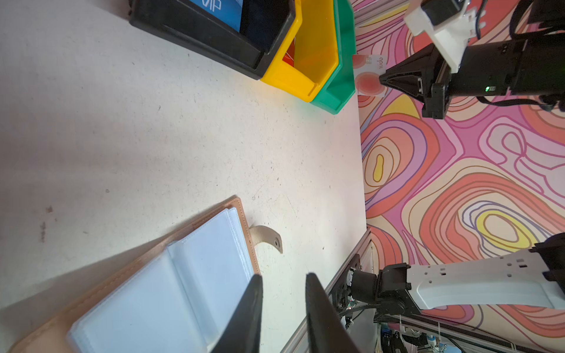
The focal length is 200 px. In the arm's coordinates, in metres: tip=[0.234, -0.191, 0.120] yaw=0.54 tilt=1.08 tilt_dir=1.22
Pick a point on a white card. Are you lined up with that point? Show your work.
White card: pixel (368, 76)
Going straight down, the gripper lands at: (172, 255)
Error right in the picture ≈ 0.264 m
Error up in the picture ≈ 0.237 m
Picture right, in the arm's axes = (cos(yaw), sin(yaw)) = (cos(0.54), sin(0.54)) = (0.858, 0.514)
Picture up, in the arm's axes = (-sin(yaw), cos(yaw)) = (-0.514, 0.858)
Move = error right × picture right + error up × picture up = 0.264 × (0.858, 0.514) + 0.237 × (-0.514, 0.858) = (0.105, 0.339) m
Target = tip + move = (0.234, -0.191) + (0.105, 0.339) = (0.339, 0.148) m
Length of the move = √(0.105² + 0.339²) = 0.355 m
Lined up (within 0.02 m)? 0.355 ≥ 0.02, so no
